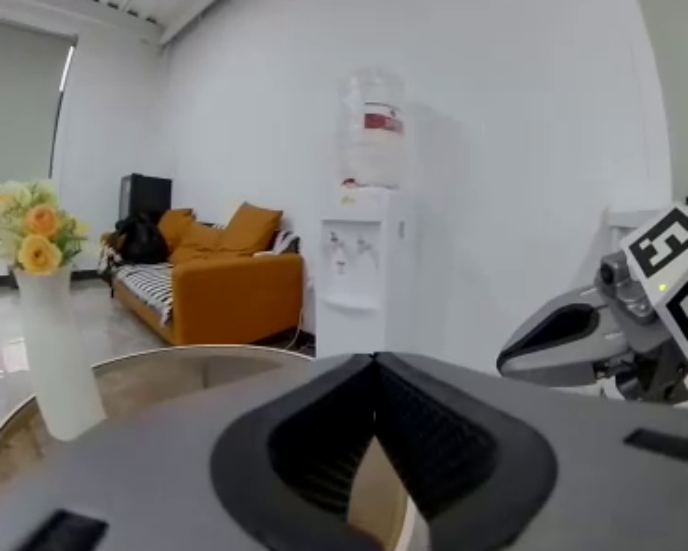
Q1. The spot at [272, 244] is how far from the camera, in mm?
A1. The depth is 1591 mm.

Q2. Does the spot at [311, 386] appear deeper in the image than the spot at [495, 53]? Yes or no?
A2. No

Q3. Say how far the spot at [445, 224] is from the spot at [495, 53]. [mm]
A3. Roughly 772 mm in a straight line.

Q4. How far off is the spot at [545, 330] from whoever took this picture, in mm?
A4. Looks like 226 mm.

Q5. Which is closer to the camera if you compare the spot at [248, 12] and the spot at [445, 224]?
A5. The spot at [445, 224], I think.

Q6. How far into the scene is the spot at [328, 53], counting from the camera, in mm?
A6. I'd estimate 1266 mm.

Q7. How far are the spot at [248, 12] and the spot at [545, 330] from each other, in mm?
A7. Close to 2778 mm.

